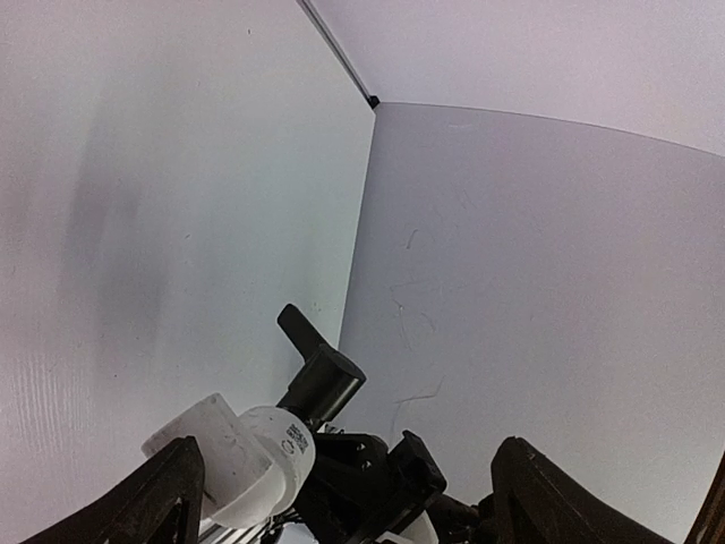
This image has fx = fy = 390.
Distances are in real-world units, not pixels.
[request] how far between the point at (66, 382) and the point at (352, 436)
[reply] 21.2 cm.
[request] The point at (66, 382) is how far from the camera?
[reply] 21.8 cm.
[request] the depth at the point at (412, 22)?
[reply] 50.3 cm.
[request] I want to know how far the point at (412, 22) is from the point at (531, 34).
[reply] 18.1 cm.
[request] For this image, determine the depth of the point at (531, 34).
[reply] 45.5 cm.
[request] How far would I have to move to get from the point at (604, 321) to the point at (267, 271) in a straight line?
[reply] 64.1 cm.
